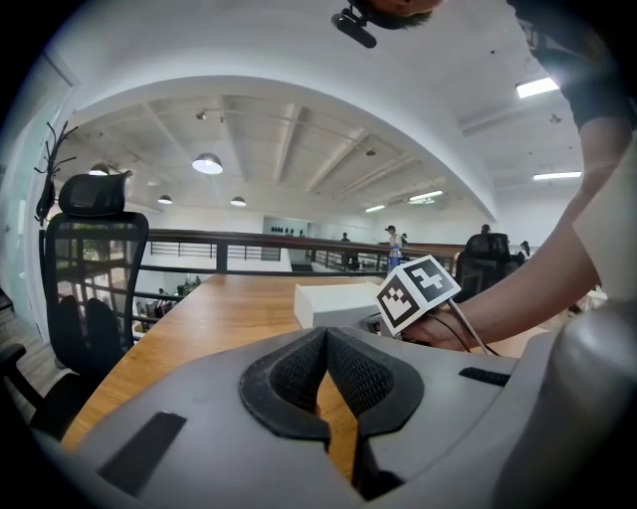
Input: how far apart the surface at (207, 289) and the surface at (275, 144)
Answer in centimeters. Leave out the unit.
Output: 457
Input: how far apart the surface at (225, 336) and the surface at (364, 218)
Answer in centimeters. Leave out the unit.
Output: 654
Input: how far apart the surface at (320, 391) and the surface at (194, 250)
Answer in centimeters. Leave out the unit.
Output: 642
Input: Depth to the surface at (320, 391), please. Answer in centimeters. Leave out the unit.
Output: 16
